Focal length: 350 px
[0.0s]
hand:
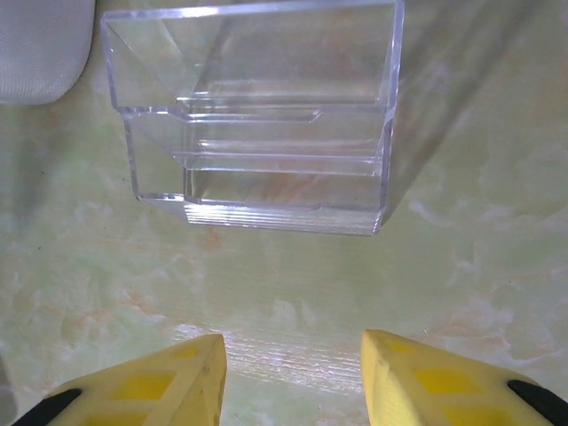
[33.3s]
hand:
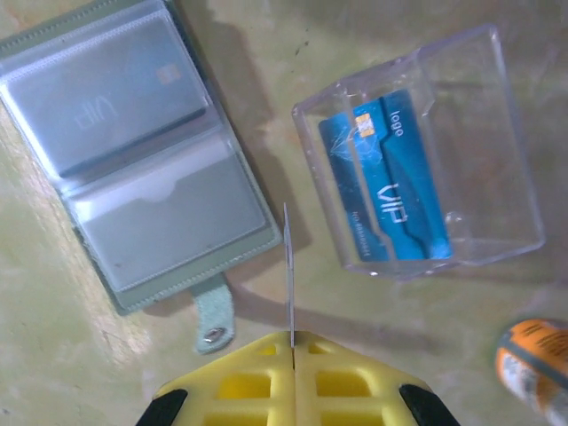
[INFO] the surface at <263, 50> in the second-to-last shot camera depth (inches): 6.8
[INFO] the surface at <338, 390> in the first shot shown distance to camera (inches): 7.3
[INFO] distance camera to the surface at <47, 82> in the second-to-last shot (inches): 7.1
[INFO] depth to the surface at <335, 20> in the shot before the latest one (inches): 6.4
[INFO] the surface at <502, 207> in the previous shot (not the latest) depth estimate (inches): 6.2
